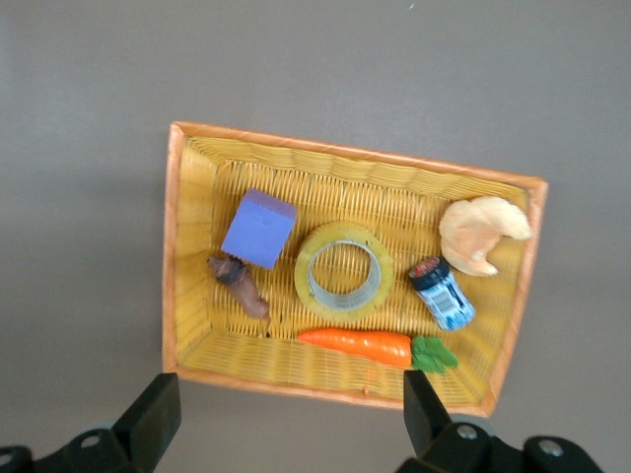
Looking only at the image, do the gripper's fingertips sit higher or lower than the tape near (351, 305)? The gripper's fingertips are lower in the image.
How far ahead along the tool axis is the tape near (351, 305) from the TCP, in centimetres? The tape near (351, 305) is 27.5 centimetres ahead.
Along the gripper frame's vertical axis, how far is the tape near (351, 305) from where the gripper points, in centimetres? The gripper should go 5.1 centimetres down.
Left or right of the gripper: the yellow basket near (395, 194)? right
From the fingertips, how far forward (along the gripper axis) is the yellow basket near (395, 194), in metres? Approximately 0.301 metres.
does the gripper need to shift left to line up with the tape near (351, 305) no
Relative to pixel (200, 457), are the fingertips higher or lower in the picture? The fingertips are higher in the picture.
